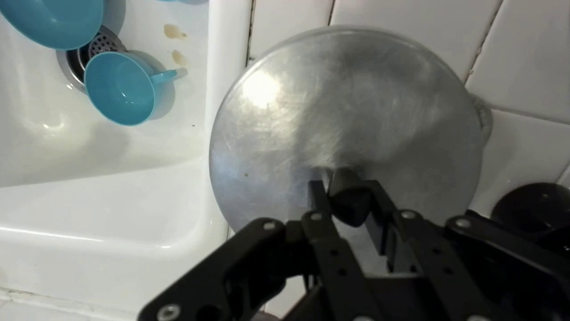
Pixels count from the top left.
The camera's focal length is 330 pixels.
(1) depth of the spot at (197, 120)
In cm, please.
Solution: Somewhere near 49 cm.
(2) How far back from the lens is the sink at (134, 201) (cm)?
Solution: Depth: 43 cm.
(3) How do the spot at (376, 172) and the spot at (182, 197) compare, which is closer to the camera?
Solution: The closer one is the spot at (376, 172).
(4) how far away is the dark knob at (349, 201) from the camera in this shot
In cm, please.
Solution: It's about 15 cm away.
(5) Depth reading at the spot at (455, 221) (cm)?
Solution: It's about 12 cm away.
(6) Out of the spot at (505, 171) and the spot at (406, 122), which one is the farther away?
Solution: The spot at (505, 171) is further.
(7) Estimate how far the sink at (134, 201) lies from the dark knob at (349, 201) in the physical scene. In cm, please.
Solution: Just about 37 cm.
